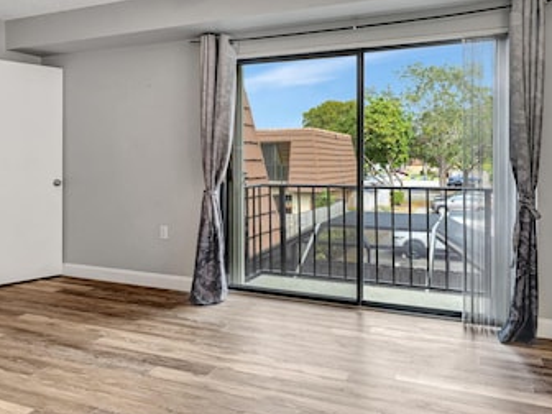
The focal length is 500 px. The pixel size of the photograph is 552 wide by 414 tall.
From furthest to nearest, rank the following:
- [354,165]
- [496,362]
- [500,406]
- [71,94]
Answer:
1. [71,94]
2. [354,165]
3. [496,362]
4. [500,406]

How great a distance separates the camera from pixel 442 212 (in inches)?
162

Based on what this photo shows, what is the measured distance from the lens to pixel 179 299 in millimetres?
4047

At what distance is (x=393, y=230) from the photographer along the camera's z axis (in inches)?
168

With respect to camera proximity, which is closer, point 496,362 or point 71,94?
point 496,362

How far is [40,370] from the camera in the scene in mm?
2658

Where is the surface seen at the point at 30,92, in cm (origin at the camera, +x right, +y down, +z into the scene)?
(-225, -105, 438)

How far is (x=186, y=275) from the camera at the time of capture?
14.0 feet

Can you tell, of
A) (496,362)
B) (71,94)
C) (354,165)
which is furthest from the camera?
(71,94)

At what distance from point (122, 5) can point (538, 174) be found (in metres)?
3.24

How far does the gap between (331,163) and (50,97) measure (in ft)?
8.88

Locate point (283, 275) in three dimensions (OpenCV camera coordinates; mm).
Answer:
(59, 599, 4549)

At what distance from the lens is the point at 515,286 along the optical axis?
10.4ft

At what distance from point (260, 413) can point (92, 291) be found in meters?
2.49

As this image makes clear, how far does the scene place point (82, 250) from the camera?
4.70 m

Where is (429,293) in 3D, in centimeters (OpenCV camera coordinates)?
(128, 71, 430)

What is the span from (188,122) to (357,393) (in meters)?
2.58

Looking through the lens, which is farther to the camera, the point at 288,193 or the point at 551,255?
the point at 288,193

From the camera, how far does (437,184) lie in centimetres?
370

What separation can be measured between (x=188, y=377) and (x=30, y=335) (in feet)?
4.03

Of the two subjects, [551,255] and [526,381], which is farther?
[551,255]

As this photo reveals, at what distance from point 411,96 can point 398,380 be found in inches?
79.3

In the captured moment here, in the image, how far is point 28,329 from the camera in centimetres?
328
